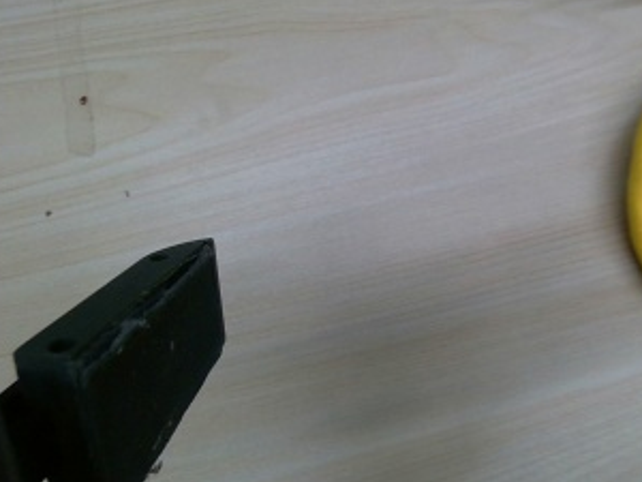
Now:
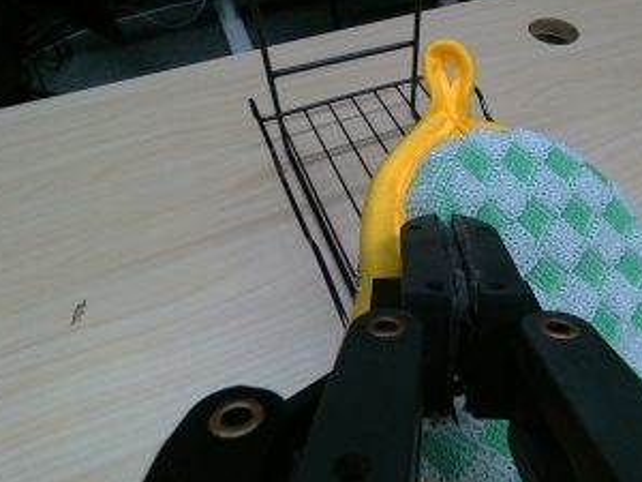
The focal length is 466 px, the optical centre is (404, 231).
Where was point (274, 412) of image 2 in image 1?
on the gripper
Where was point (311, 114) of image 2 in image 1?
out of view
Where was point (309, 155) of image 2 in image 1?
out of view
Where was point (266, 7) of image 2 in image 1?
out of view
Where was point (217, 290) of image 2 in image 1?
out of view
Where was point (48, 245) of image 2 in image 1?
out of view
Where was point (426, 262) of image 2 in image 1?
on the gripper
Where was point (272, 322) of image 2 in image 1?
out of view
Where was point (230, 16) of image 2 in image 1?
out of view
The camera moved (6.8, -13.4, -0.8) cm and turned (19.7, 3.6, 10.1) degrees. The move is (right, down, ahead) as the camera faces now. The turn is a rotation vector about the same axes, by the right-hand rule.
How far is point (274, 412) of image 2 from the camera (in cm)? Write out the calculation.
Match in image 1: it moves with the camera, so can't triangulate
Estimated depth: about 6.0 cm
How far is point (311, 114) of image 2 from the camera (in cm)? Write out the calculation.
Match in image 1: out of view, so can't triangulate
Estimated depth: about 37.0 cm
